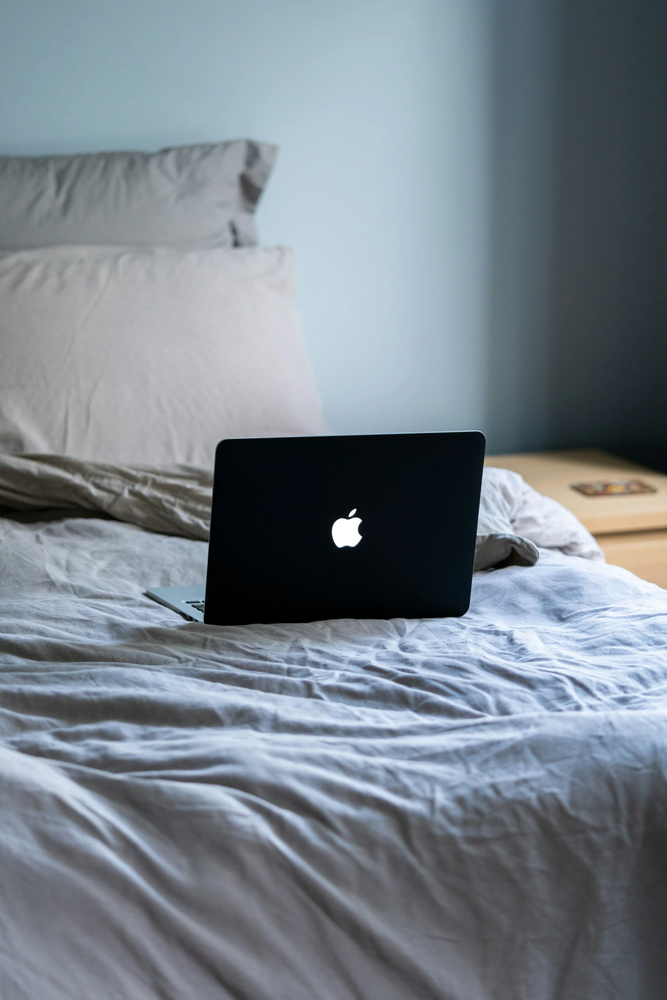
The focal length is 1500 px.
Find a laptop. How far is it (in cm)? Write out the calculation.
Location: (339, 530)
Edge pixels: (147, 593), (477, 500)
Apparent span = sqrt((477 - 147)^2 + (593 - 500)^2) = 343 px
Real span ≈ 41.0 cm
Distance from the camera = focal length * real span / apparent span = 1500 * 41.0 / 343 = 179.3 cm
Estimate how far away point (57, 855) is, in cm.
140.6
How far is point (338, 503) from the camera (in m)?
1.778
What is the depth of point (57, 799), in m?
1.433
